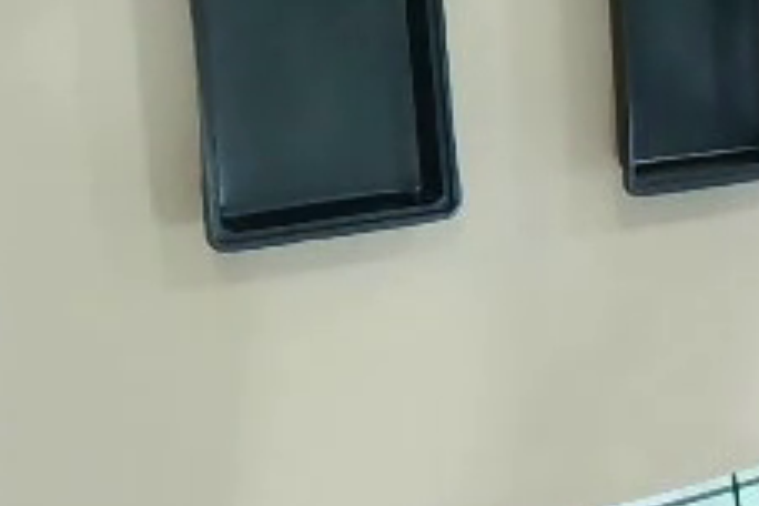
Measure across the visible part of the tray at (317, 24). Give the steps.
True size ≈ 13.2 cm
Edges: (197, 65), (445, 41)
Apparent size = √((445 − 197)² + (65 − 41)²) = 249 px
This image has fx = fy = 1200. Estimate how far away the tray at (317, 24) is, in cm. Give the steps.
Distance = focal length × true size ÷ apparent size = 1200 × 13.2 ÷ 249 = 63.6 cm
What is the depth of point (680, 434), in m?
0.745
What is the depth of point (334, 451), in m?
0.679
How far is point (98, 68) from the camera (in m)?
0.609
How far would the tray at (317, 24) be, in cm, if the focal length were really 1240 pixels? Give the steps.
Distance = focal length × true size ÷ apparent size = 1240 × 13.2 ÷ 249 = 65.7 cm
